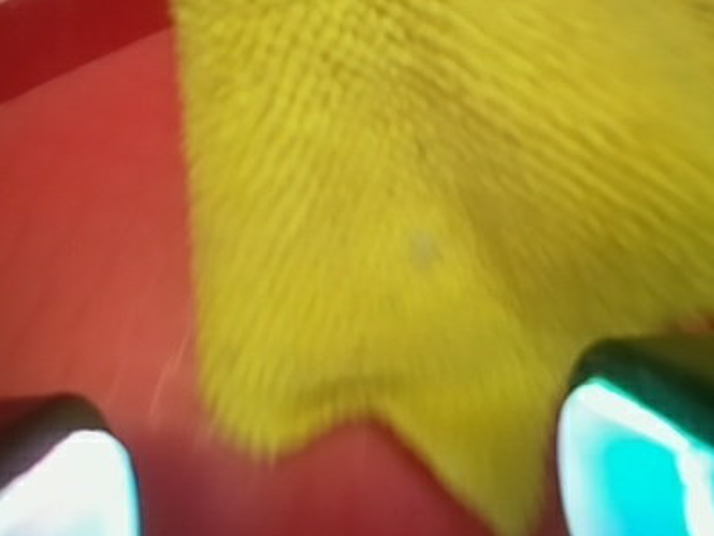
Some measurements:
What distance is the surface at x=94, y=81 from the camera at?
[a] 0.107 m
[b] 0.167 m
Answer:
[a] 0.107 m
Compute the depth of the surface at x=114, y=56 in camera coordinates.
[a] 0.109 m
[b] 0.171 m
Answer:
[a] 0.109 m
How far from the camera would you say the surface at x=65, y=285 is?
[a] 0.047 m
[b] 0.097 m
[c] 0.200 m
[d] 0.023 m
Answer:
[b] 0.097 m
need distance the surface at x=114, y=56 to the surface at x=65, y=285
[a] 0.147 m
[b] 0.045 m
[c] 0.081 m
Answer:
[b] 0.045 m
